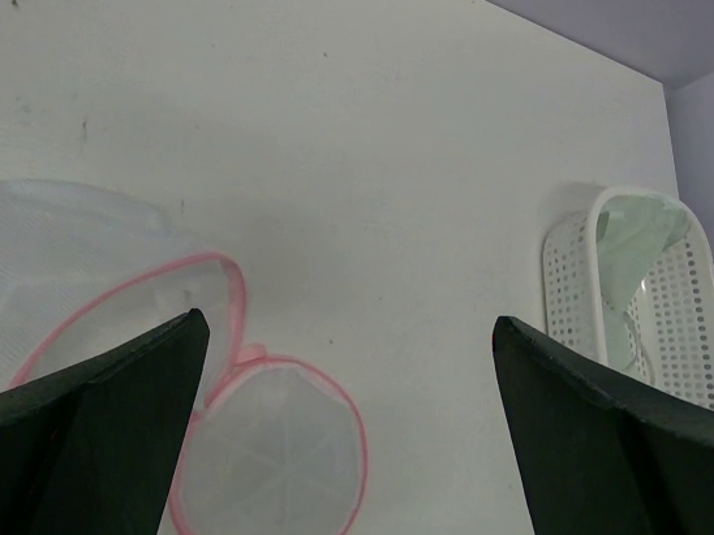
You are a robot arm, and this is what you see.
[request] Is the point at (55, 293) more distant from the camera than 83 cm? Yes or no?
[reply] No
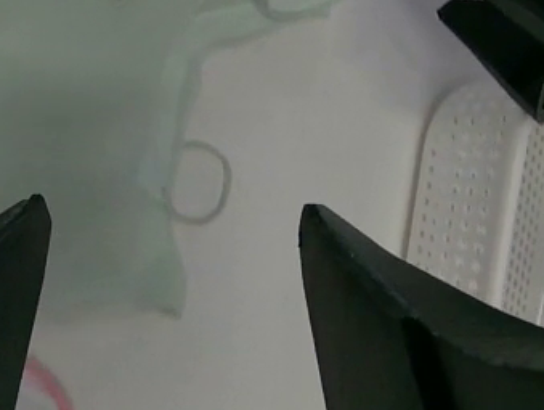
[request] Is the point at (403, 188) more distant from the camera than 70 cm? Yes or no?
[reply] No
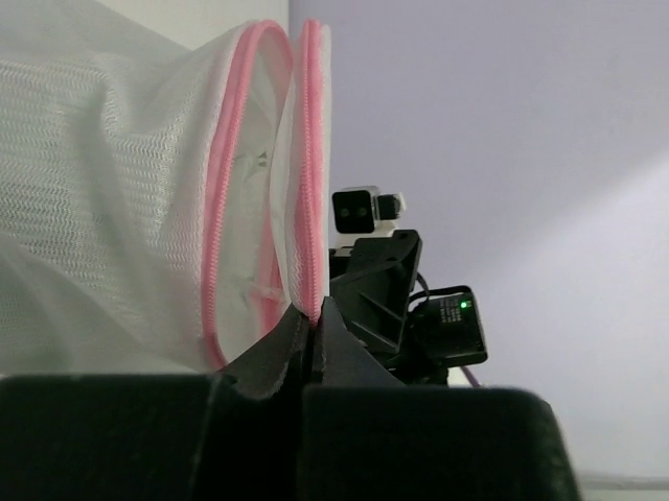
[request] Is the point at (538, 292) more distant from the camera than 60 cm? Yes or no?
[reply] Yes
